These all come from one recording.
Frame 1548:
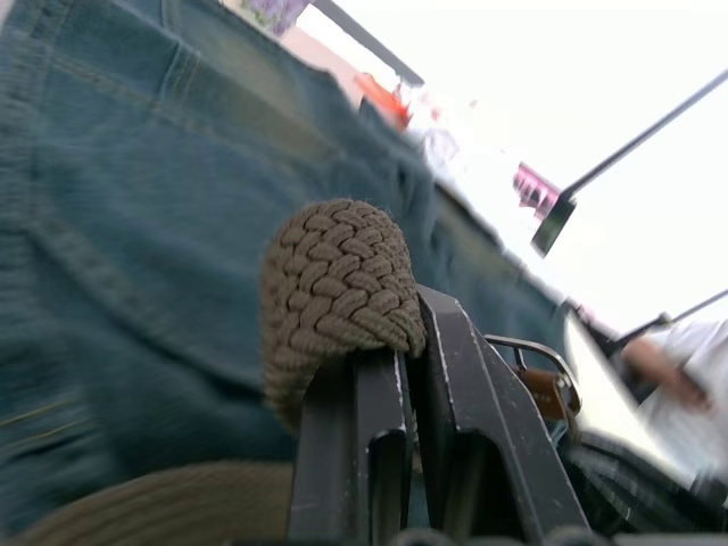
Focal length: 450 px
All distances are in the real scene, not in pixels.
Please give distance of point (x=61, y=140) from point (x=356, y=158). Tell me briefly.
roughly 215 millimetres
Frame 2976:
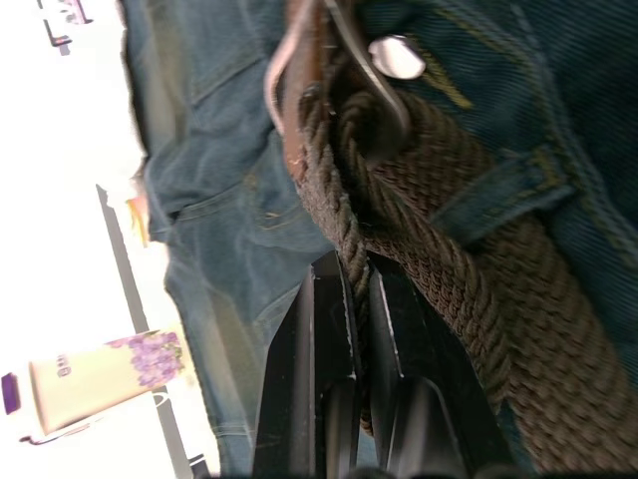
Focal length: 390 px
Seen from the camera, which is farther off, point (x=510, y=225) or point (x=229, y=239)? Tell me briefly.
I'd go with point (x=229, y=239).
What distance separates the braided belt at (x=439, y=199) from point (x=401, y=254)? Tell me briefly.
They're about 26 millimetres apart.
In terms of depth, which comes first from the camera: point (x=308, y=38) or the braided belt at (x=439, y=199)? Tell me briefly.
The nearer one is point (x=308, y=38).
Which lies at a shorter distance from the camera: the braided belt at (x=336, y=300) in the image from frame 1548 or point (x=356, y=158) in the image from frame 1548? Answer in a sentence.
The nearer one is the braided belt at (x=336, y=300) in the image from frame 1548.
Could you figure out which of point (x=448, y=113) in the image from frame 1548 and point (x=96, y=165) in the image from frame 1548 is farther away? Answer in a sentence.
The farther one is point (x=448, y=113) in the image from frame 1548.
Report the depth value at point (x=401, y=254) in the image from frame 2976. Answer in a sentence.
Point (x=401, y=254) in the image from frame 2976 sits about 96 millimetres away.
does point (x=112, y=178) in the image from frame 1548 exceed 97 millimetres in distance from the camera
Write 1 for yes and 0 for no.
1
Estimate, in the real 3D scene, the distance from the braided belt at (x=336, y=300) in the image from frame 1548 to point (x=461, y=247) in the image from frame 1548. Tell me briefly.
Estimated: 377 millimetres.
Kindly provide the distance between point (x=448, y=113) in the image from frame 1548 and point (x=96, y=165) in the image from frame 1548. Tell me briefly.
It's about 495 millimetres.
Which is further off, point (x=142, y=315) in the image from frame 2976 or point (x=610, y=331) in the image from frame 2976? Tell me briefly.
Probably point (x=142, y=315) in the image from frame 2976.
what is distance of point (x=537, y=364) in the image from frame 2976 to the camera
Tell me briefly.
Depth: 93 millimetres.
